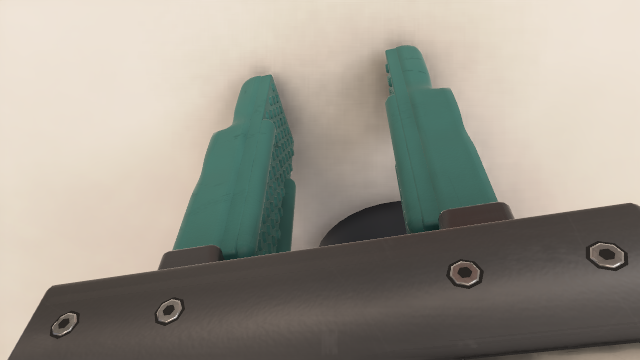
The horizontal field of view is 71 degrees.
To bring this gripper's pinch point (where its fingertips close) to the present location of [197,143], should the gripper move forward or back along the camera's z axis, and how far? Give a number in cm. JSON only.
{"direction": "forward", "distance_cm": 1.9}

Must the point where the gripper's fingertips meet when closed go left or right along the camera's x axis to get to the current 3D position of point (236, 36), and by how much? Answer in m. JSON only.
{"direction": "left", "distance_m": 0.032}

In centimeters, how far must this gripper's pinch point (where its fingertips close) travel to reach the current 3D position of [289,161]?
2.6

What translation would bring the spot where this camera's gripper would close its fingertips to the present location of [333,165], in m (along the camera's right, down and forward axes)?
(0.000, 0.022, 0.024)

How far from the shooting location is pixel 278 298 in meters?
0.065

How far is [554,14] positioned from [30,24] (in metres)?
0.162

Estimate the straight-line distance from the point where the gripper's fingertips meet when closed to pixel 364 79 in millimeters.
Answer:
12

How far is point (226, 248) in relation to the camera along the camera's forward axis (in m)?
0.089

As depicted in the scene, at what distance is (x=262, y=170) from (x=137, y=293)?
4.5 centimetres

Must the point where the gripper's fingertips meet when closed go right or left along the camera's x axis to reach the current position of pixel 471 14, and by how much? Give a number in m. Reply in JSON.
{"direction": "right", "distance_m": 0.041}

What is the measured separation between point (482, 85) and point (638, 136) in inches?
2.55

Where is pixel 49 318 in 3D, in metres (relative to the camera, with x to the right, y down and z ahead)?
(-0.043, 0.022, 0.072)

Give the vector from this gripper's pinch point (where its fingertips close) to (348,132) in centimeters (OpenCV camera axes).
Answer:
(0.5, 1.0, 1.4)

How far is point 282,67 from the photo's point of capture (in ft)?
0.488

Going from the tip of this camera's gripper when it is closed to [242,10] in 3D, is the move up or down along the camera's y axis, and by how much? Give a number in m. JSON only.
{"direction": "up", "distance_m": 0.024}

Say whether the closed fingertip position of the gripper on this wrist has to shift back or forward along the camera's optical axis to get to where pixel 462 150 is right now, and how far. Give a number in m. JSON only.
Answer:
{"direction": "back", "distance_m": 0.057}

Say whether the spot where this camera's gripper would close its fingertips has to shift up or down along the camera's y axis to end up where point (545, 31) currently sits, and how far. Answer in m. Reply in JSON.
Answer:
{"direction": "up", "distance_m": 0.019}

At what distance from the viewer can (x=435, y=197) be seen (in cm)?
8.6

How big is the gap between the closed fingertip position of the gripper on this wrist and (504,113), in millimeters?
60

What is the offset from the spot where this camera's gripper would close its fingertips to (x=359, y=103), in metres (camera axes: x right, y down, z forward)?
(0.008, 0.001, 0.006)
